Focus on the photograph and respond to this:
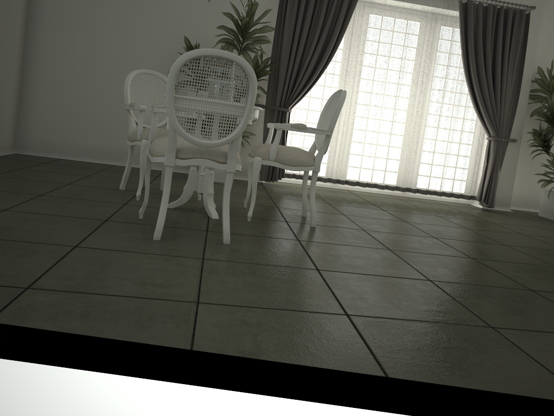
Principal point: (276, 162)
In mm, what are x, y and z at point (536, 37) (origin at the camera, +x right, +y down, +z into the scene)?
(3440, -1665, 6334)

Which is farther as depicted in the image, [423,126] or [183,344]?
[423,126]

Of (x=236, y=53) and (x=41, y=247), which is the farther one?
(x=236, y=53)

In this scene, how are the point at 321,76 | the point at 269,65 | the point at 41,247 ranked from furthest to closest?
the point at 321,76 → the point at 269,65 → the point at 41,247

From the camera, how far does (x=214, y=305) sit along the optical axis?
5.92 ft

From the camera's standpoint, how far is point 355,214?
4.43 meters

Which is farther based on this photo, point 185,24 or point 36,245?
point 185,24

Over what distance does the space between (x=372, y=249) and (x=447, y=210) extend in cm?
288

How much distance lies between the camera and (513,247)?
3.81 metres

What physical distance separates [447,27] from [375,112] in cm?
145

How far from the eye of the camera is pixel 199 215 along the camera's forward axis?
3.44 meters

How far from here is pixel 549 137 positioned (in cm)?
660

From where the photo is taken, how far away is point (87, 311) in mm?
1607

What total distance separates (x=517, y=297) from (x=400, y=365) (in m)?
1.25

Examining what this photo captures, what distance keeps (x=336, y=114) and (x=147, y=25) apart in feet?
10.7

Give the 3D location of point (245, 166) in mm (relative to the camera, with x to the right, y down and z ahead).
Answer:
(-393, 41, 6034)

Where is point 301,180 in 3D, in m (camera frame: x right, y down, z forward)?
(0.33, 0.24, 6.39)

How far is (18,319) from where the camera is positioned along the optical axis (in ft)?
4.85

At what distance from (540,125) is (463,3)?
6.27 ft

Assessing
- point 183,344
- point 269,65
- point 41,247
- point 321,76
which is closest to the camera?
point 183,344

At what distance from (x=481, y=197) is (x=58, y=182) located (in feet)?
16.4

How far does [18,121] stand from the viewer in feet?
18.6

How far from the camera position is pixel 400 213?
4890mm
